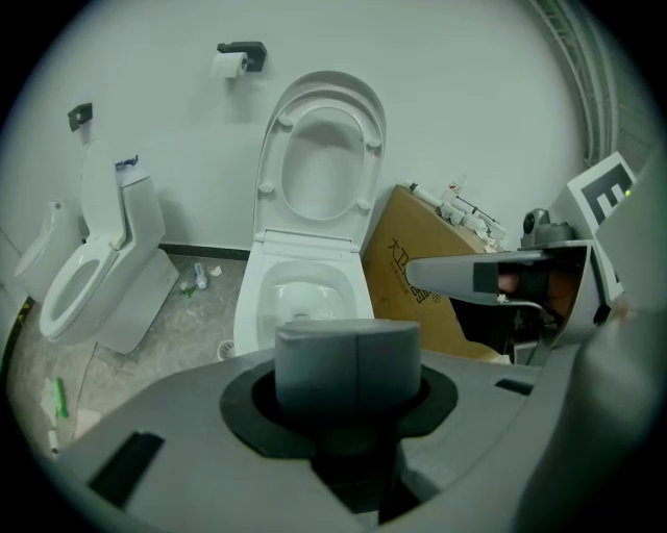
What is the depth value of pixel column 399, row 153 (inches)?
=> About 24.8in
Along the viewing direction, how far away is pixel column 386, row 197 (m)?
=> About 0.779m
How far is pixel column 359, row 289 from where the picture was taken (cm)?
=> About 46.8cm
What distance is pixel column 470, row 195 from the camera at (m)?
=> About 0.780m
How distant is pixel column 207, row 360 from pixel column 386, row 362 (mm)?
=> About 826mm
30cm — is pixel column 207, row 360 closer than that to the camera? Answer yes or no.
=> No
